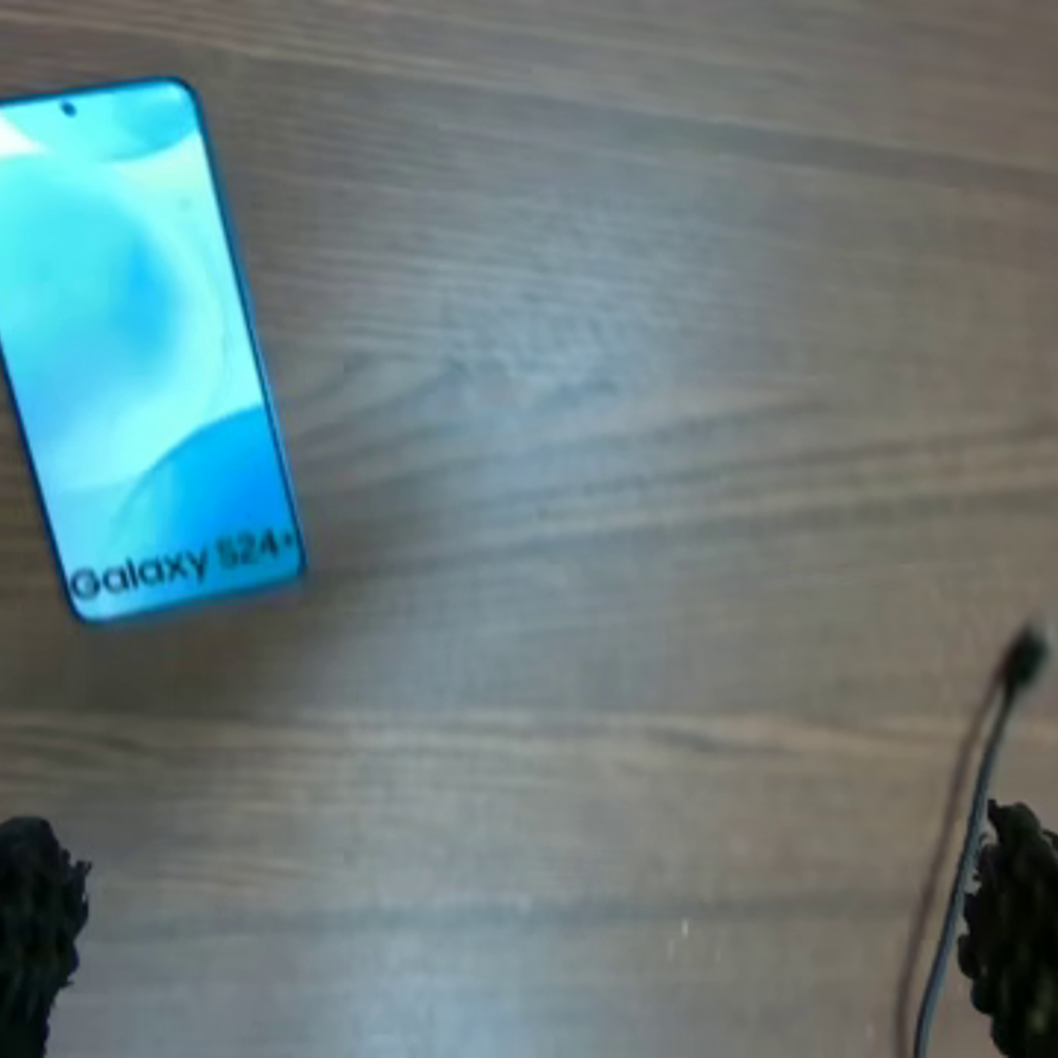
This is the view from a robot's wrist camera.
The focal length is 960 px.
What's the minimum gripper opening that fits around the phone at (x=121, y=348)?
=> In reality, the phone at (x=121, y=348) is 7.4 centimeters wide.
What length does the phone at (x=121, y=348) have?
=> Tip to tip, the phone at (x=121, y=348) measures about 15.6 centimeters.
Let me know the depth of the phone at (x=121, y=348).
=> The camera's distance to the phone at (x=121, y=348) comes out to 29.1 centimeters.
